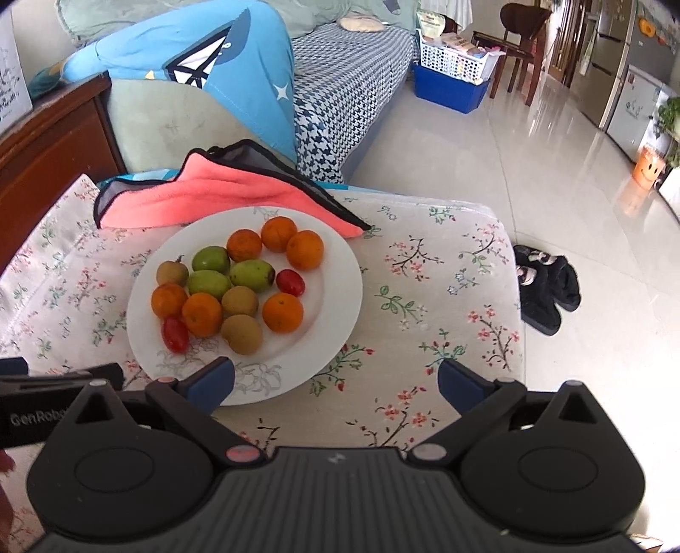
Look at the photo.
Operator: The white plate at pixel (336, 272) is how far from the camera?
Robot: Somewhere near 10 inches.
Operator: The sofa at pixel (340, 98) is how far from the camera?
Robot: Somewhere near 22 inches.
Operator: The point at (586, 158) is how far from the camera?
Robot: Somewhere near 51 inches.
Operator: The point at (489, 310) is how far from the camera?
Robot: Somewhere near 10 inches.
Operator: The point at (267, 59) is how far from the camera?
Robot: Somewhere near 11 inches.
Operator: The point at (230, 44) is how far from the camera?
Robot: Somewhere near 10 inches.
